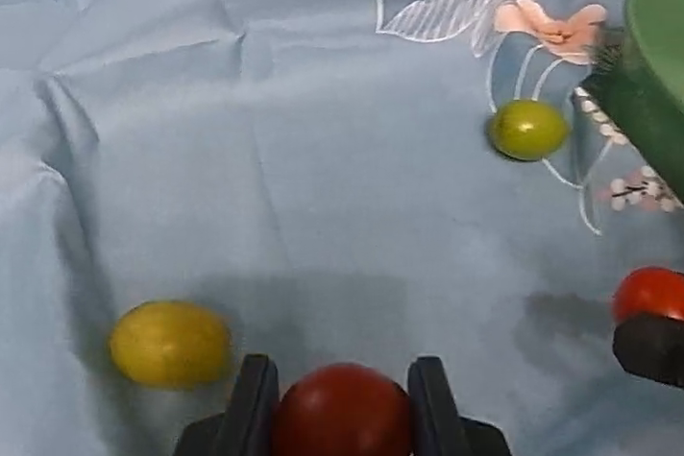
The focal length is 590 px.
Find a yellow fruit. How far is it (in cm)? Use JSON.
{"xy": [163, 342], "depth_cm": 19.6}
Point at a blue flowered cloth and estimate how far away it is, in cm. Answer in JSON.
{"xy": [105, 51], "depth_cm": 28.6}
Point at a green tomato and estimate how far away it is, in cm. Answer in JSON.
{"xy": [526, 129], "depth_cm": 29.6}
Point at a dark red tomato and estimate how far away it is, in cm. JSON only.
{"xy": [345, 423], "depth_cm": 10.3}
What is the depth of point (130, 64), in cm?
28.7
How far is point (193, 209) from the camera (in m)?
0.268
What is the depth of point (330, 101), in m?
0.320
